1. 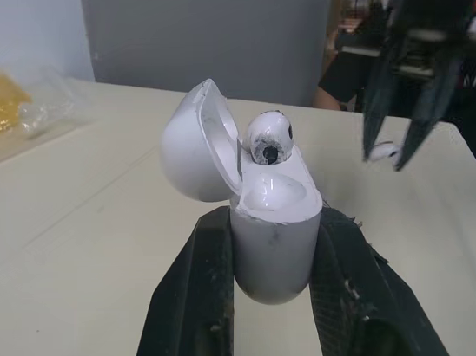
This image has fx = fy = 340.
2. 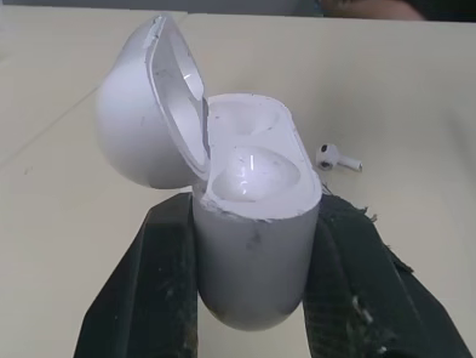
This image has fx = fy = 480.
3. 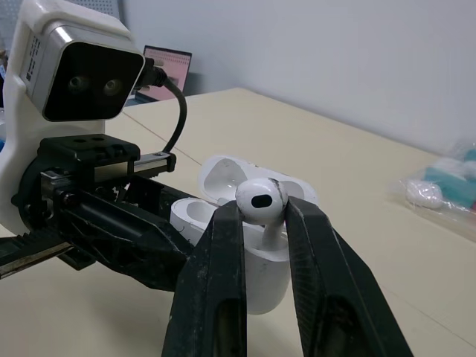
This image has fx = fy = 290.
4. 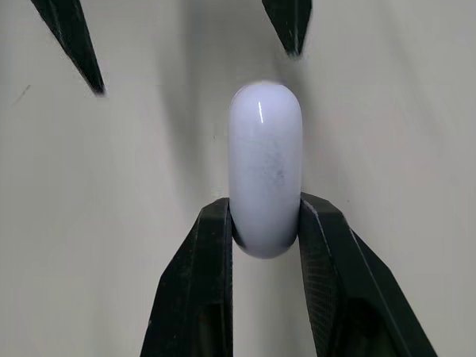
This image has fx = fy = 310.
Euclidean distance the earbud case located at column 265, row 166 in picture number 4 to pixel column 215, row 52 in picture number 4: 15.1 cm
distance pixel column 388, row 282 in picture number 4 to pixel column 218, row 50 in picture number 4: 18.1 cm
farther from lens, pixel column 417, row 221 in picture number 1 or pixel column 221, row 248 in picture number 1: Pixel column 417, row 221 in picture number 1
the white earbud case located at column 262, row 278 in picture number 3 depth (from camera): 9.8 cm
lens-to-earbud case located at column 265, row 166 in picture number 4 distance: 7.7 cm
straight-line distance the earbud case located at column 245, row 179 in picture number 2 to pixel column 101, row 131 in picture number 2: 2.5 cm
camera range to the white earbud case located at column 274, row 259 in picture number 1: 7.3 cm
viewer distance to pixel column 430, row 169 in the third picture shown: 42.9 cm
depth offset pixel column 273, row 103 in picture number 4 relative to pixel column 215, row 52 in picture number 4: -12.5 cm
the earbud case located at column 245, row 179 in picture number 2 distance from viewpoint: 7.9 cm
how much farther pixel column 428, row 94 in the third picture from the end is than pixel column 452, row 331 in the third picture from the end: 32.5 cm
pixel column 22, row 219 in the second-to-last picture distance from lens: 13.0 cm
